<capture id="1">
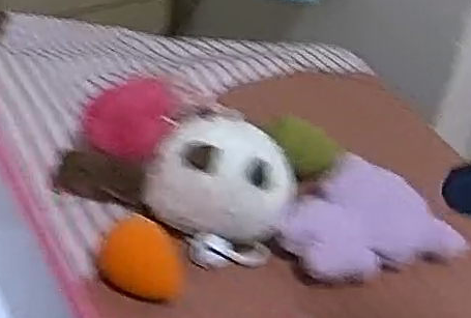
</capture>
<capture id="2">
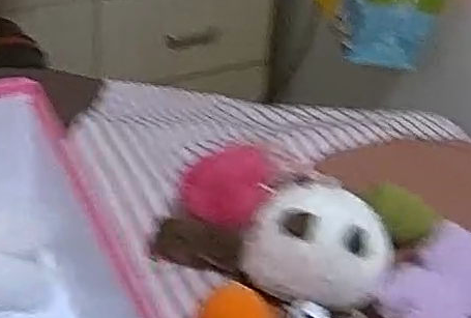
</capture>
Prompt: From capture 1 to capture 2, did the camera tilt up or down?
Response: up

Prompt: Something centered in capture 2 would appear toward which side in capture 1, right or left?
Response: left

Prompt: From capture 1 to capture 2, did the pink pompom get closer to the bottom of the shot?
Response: yes

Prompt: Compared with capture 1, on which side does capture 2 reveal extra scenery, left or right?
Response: left

